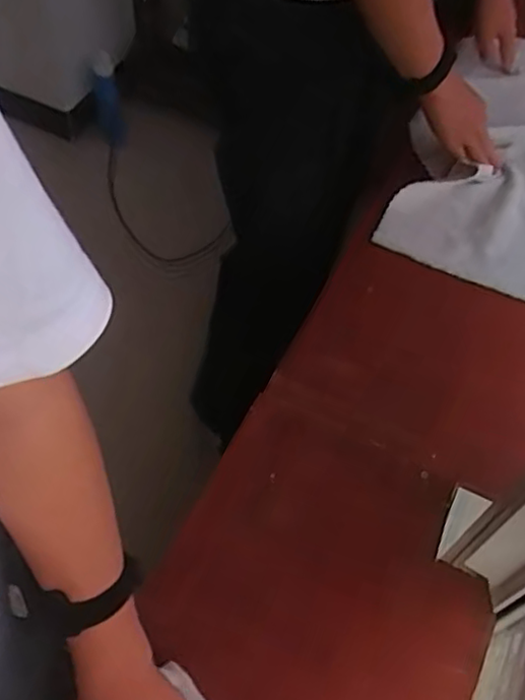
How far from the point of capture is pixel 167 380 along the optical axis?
4.729 ft

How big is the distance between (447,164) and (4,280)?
0.817m

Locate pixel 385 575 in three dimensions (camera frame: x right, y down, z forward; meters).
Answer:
(0.121, 0.221, 0.653)

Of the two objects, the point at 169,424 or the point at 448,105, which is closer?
the point at 448,105

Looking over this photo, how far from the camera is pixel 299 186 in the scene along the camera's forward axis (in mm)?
1224

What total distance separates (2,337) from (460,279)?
0.706m

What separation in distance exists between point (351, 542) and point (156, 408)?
840mm

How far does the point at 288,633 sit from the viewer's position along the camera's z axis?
2.051 feet

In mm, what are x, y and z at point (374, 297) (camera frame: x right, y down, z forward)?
(141, -65, 870)

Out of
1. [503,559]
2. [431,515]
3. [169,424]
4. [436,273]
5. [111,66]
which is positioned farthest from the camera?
[111,66]

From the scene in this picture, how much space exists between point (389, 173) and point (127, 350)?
657mm

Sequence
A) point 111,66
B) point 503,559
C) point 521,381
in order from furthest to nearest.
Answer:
point 111,66 > point 521,381 > point 503,559

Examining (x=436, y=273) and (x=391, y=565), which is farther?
(x=436, y=273)

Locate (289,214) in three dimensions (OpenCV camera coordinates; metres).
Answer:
(0.050, -0.247, 1.279)

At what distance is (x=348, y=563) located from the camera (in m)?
0.659

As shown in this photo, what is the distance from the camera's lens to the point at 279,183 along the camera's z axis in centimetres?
125.4

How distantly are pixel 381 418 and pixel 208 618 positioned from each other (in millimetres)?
287

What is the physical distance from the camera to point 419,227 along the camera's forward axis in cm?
90.5

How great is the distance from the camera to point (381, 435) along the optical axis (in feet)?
2.452

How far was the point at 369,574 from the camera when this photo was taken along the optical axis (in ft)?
2.139

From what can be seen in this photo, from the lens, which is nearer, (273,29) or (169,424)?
(273,29)

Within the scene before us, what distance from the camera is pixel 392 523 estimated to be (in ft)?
2.259

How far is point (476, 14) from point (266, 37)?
37.3cm
